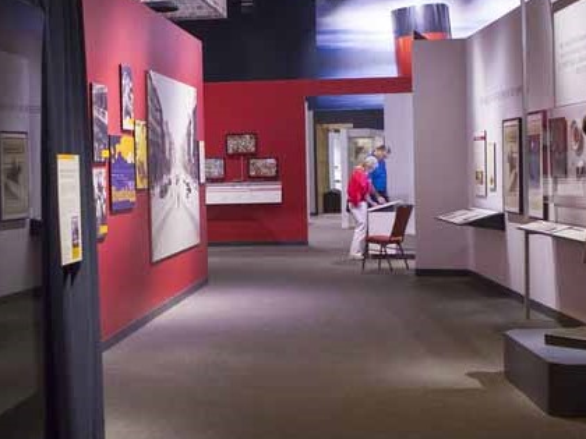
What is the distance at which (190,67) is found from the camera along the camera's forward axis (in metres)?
11.7

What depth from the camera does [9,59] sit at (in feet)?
12.4

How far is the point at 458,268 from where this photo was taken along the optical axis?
42.2 feet

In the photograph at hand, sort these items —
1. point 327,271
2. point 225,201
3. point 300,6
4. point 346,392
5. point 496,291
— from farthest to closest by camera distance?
point 300,6 > point 225,201 > point 327,271 > point 496,291 > point 346,392

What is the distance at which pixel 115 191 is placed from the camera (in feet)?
27.3

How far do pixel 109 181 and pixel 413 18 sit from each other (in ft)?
43.6

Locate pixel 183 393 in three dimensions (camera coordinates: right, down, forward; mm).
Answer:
(-677, 1077, 6398)

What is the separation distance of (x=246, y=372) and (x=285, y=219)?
34.6 feet

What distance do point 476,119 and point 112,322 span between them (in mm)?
5663

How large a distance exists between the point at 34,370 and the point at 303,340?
4348 millimetres

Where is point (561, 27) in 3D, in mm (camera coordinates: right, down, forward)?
(2217, -1596, 8846)

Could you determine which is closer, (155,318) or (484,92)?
(155,318)

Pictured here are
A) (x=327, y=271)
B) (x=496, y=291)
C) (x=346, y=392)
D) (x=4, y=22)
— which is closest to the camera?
(x=4, y=22)

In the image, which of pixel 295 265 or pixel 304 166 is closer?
pixel 295 265

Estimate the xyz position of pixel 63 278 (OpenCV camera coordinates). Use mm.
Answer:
(-1016, 259, 4551)

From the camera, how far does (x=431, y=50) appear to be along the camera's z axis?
12.8 m

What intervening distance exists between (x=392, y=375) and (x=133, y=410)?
6.07 feet

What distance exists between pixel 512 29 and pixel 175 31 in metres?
3.38

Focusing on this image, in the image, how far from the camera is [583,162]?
822cm

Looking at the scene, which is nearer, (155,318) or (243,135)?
(155,318)

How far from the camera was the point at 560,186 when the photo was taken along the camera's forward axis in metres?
8.77

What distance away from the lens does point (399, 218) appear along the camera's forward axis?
13.6 metres

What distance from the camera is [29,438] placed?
3.96 m
